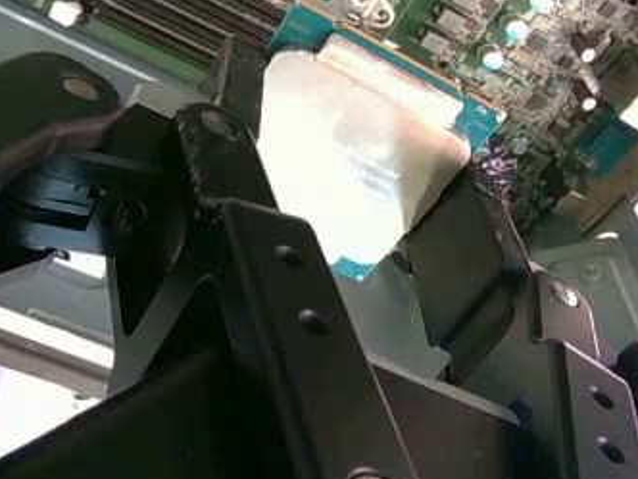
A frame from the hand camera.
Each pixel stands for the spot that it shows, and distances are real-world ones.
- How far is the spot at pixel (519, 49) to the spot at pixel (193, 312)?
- about 0.238 meters
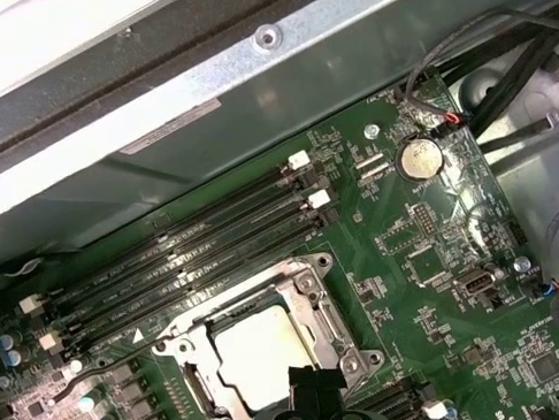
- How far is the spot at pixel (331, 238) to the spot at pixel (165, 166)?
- about 0.099 meters
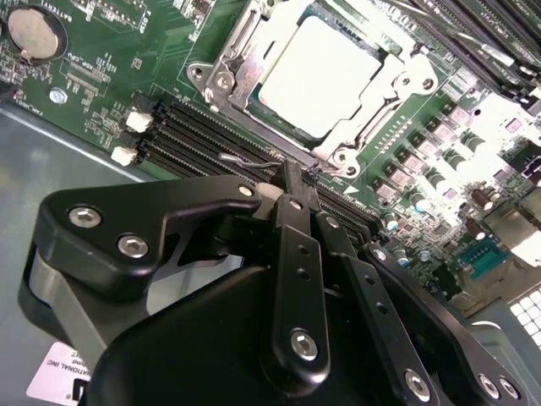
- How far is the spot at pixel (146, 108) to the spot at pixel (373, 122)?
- about 0.107 meters
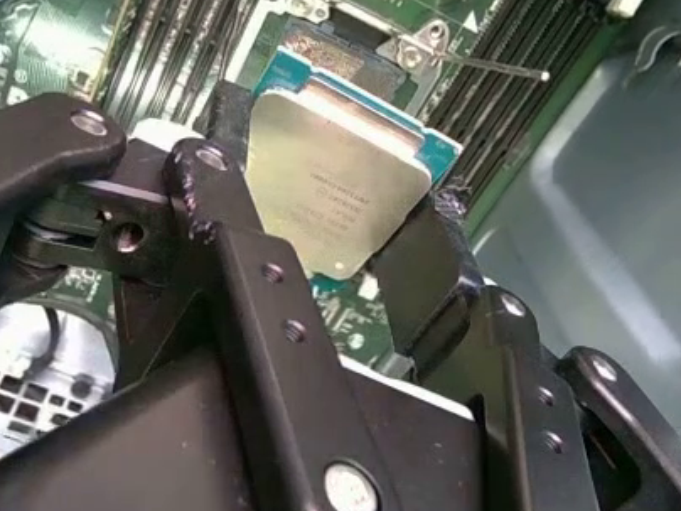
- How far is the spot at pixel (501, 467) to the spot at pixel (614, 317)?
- about 0.145 meters
